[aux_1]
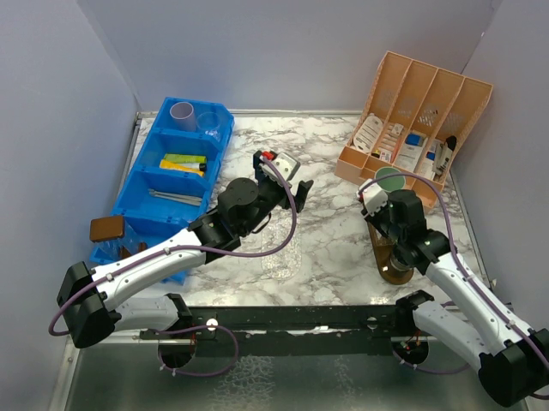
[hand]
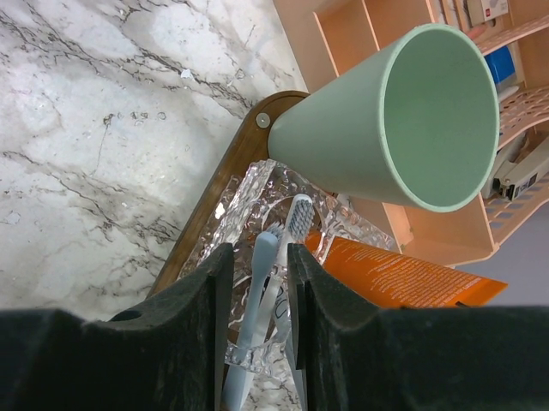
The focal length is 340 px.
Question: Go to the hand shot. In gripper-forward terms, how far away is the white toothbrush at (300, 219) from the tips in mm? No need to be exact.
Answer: 20 millimeters

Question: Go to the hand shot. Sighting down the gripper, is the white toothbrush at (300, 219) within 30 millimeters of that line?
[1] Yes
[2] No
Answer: 1

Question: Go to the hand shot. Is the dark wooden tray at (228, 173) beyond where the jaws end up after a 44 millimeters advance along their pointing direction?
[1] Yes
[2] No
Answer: 1

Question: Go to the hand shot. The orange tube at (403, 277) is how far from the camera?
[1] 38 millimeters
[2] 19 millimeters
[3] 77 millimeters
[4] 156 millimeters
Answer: 4

